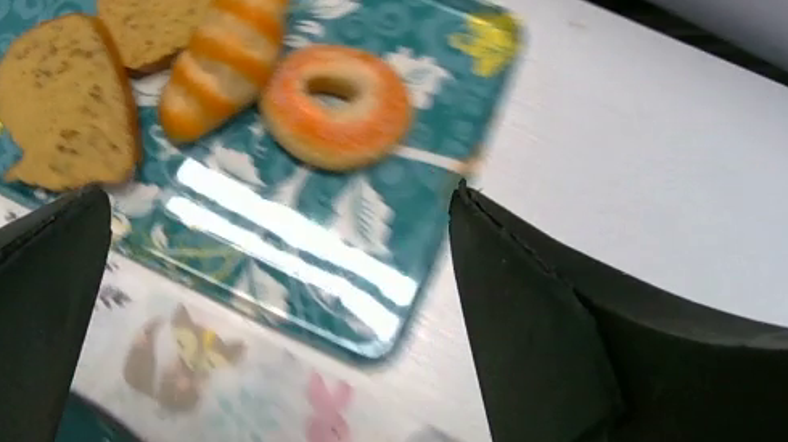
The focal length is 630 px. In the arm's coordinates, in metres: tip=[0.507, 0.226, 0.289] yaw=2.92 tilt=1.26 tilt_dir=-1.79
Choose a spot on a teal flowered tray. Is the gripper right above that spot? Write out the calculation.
Teal flowered tray: pixel (325, 257)
Going straight down, the gripper lands at: (298, 309)
Error right in the image ~ 0.017 m
Error up in the image ~ 0.033 m
Image right, in the arm's axes = (cos(yaw), sin(yaw)) = (cos(2.92), sin(2.92)) = (-0.976, 0.220)
Image up, in the arm's axes = (-sin(yaw), cos(yaw)) = (-0.220, -0.976)
Move = error right * image right + error up * image up = 0.017 * (-0.976, 0.220) + 0.033 * (-0.220, -0.976) = (-0.024, -0.028) m
Target = tip + move = (0.507, 0.226) + (-0.024, -0.028) = (0.483, 0.198) m
Distance to move = sqrt((-0.024)**2 + (-0.028)**2) = 0.037 m
Lined up (within 0.02 m)? 0.037 >= 0.02, so no
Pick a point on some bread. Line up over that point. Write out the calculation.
Bread: pixel (65, 97)
Going straight down, the gripper lands at: (298, 309)
Error right in the image ~ -0.149 m
Error up in the image ~ 0.126 m
Image right, in the arm's axes = (cos(yaw), sin(yaw)) = (cos(2.92), sin(2.92)) = (-0.976, 0.220)
Image up, in the arm's axes = (-sin(yaw), cos(yaw)) = (-0.220, -0.976)
Move = error right * image right + error up * image up = -0.149 * (-0.976, 0.220) + 0.126 * (-0.220, -0.976) = (0.118, -0.156) m
Target = tip + move = (0.507, 0.226) + (0.118, -0.156) = (0.625, 0.070) m
Distance to move = sqrt(0.118**2 + (-0.156)**2) = 0.196 m
Lined up before the move (within 0.02 m)? 0.196 >= 0.02, so no
